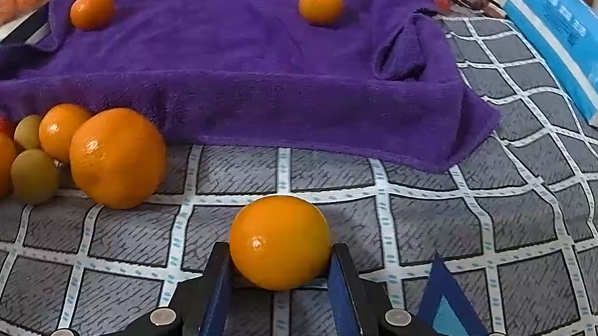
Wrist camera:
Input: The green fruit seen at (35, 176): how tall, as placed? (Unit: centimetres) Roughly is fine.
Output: 2
